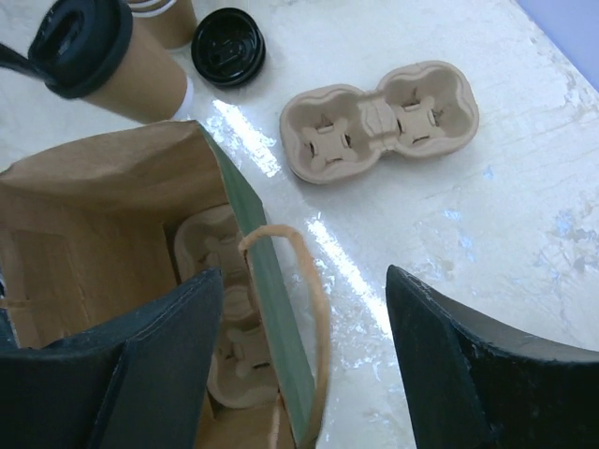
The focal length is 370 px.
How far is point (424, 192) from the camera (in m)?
0.451
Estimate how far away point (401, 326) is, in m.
0.125
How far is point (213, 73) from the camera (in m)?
0.448
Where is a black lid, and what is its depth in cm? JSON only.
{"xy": [227, 44], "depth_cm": 45.1}
